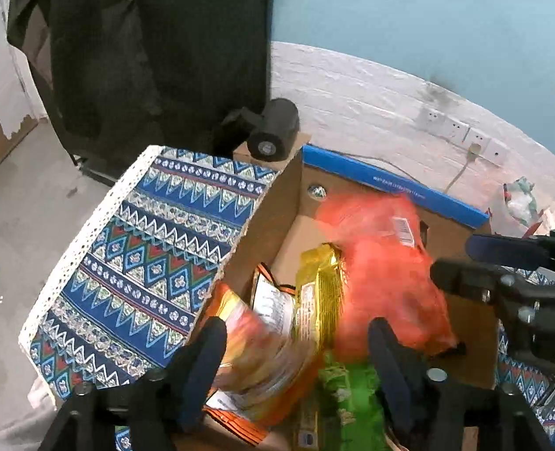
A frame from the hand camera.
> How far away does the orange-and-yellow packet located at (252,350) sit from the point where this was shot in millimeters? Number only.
163
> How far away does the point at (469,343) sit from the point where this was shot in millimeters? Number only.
190
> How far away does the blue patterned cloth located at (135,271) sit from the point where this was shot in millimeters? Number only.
316
